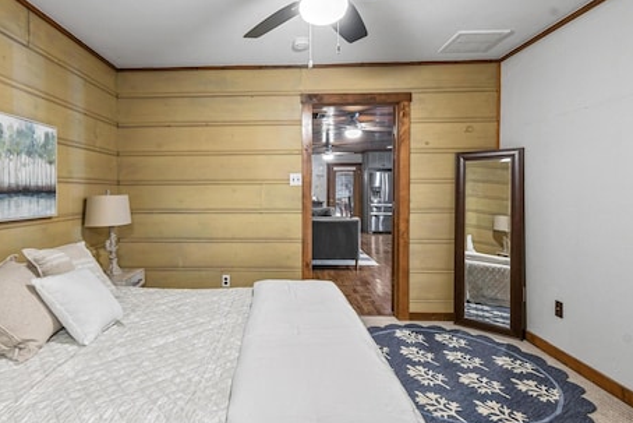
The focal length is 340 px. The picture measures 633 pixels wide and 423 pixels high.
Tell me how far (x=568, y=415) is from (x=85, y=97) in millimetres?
4186

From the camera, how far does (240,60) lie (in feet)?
10.7

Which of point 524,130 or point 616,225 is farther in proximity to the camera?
point 524,130

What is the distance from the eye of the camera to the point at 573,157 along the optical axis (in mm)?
2939

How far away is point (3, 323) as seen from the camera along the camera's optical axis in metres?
1.30

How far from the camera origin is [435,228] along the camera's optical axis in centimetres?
377

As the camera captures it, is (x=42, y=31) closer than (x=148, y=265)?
Yes

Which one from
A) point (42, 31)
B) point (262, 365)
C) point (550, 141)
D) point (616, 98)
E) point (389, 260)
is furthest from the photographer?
point (389, 260)

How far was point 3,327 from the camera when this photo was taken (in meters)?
1.29

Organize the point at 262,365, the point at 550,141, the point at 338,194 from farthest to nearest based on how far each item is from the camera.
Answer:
the point at 338,194, the point at 550,141, the point at 262,365

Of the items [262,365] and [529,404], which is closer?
[262,365]

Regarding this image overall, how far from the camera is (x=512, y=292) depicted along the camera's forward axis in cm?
349

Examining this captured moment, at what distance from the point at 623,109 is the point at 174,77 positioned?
3631mm

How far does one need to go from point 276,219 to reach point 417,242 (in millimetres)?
1474

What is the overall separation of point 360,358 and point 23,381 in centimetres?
131

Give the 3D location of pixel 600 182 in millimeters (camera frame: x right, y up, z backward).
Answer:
(1944, 218, -2732)

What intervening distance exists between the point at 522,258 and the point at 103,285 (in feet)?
11.4

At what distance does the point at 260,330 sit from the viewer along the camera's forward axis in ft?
5.49

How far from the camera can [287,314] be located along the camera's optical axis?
1.90 m

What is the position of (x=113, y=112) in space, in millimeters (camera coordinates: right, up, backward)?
(-2121, 1034, -3228)

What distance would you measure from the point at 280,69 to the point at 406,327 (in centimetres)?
287

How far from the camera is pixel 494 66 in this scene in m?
3.71

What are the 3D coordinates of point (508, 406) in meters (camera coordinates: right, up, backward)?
(1.15, -1.20, -2.38)
